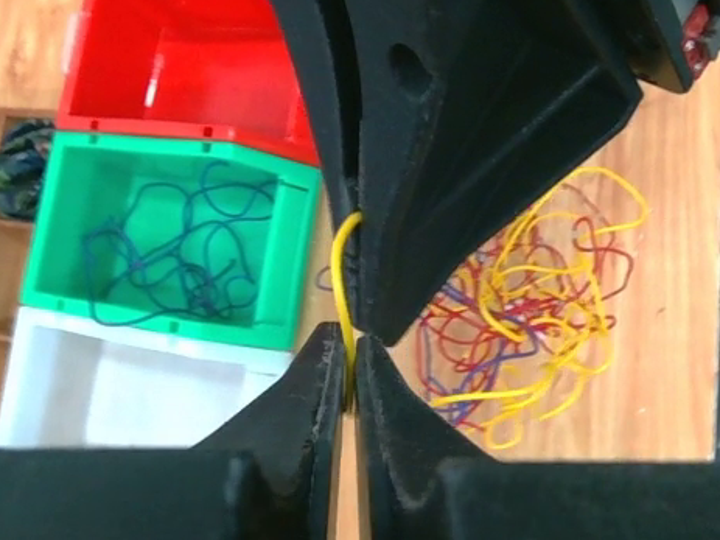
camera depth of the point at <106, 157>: 470 mm.
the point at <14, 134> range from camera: 509 mm.
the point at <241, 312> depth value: 474 mm.
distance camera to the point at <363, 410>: 102 mm.
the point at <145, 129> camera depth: 431 mm.
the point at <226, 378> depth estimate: 479 mm.
